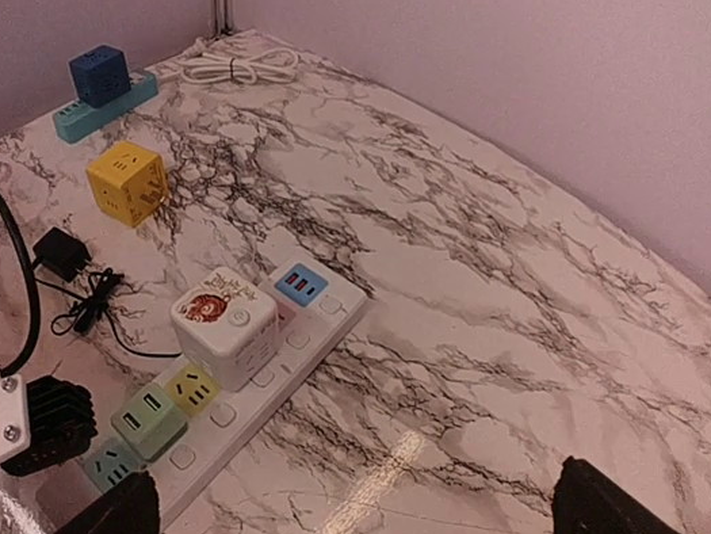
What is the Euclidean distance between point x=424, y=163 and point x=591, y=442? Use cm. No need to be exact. Around 37 cm.
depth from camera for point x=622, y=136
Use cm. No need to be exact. 49 cm, roughly.
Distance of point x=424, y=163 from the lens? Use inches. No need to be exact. About 22 in from the camera.
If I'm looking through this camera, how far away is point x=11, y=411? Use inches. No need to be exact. Roughly 6 in from the viewpoint.
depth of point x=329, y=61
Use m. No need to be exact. 0.72 m, roughly.
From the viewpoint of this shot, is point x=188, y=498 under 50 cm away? Yes.
